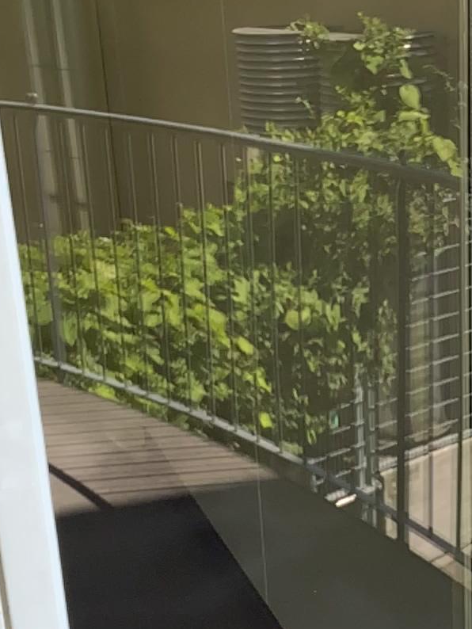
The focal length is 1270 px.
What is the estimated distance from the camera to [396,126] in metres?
1.81

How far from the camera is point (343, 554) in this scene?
232 centimetres

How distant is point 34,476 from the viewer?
93 centimetres

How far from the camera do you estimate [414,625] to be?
84.8 inches

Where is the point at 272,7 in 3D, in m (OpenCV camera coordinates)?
(0.07, -0.56, 2.38)

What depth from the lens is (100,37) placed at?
3978 millimetres

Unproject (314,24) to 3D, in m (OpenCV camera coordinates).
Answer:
(0.13, -0.48, 2.16)

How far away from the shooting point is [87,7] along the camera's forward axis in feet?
13.0

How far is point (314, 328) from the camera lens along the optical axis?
2.28 metres

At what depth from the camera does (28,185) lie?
12.9 ft

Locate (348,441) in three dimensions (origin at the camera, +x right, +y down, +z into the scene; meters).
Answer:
(0.20, 0.22, 2.24)

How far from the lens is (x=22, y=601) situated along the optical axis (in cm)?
96
